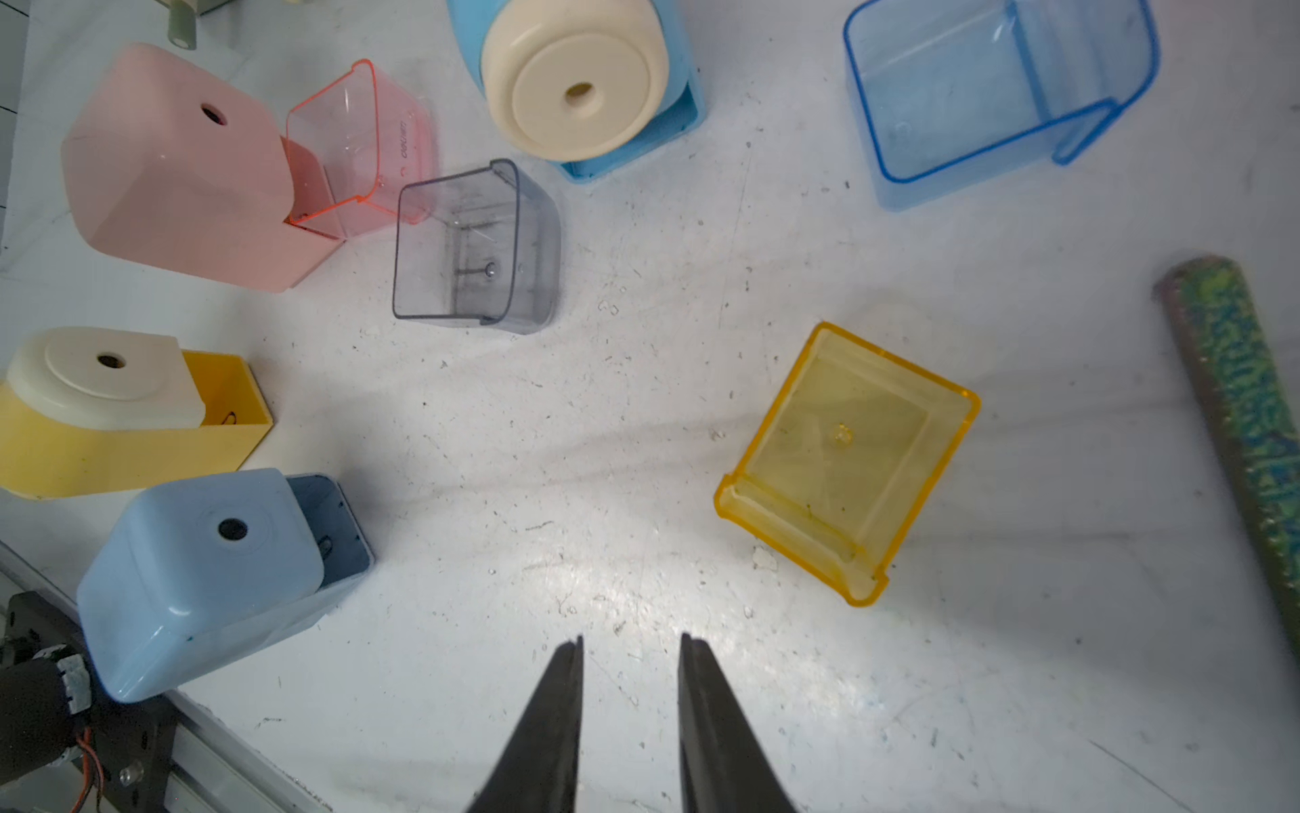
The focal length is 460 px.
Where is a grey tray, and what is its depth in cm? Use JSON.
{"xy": [470, 247], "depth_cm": 20.3}
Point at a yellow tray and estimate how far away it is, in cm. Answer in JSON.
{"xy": [843, 456], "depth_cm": 15.1}
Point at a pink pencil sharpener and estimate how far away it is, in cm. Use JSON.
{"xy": [181, 170], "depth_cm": 16.6}
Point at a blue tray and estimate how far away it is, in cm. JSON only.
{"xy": [986, 93], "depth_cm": 13.9}
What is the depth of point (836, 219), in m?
0.15
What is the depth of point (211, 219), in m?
0.19
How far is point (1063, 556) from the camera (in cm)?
13.1
